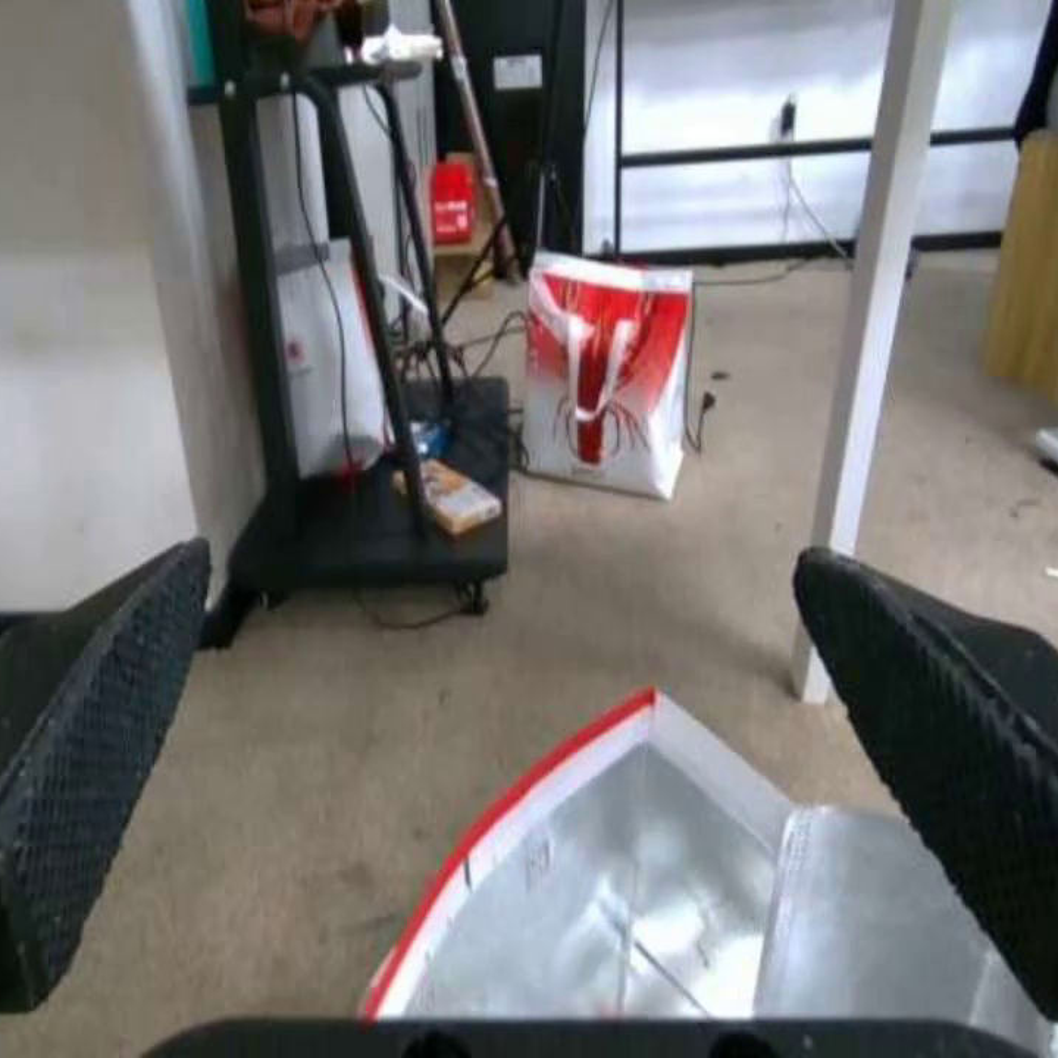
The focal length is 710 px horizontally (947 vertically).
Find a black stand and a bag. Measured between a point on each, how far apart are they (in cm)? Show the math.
Black stand: pixel (326, 531), depth ~ 108.0 cm
Bag: pixel (606, 354), depth ~ 119.7 cm
Difference in the image plane ~ 50.3 cm
Depth difference = 119.7 - 108.0 = 11.7 cm
Distance = sqrt(difference in the image plane**2 + depth difference**2) = sqrt(50.3**2 + 11.7**2) = 51.6 cm
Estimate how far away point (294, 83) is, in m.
0.863
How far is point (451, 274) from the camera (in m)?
2.398
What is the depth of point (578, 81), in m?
2.459
